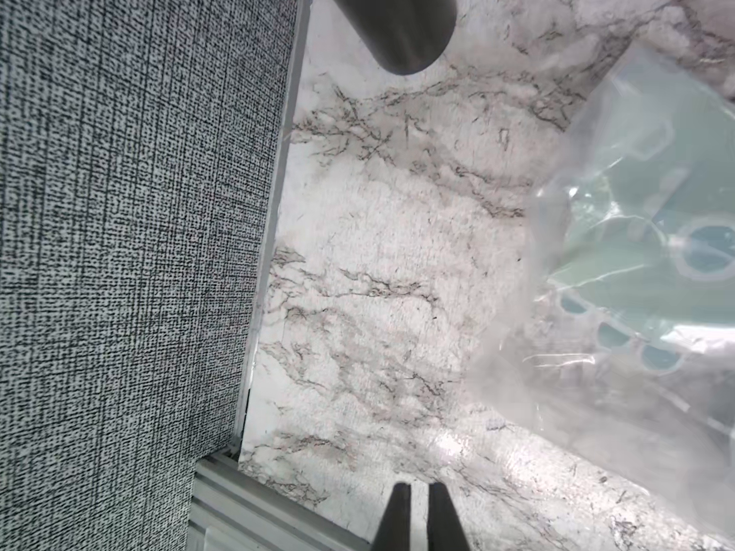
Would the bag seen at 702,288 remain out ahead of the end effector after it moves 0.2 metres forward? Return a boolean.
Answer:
False
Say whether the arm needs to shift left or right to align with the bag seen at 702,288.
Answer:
Right
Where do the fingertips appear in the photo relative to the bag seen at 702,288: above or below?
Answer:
Below
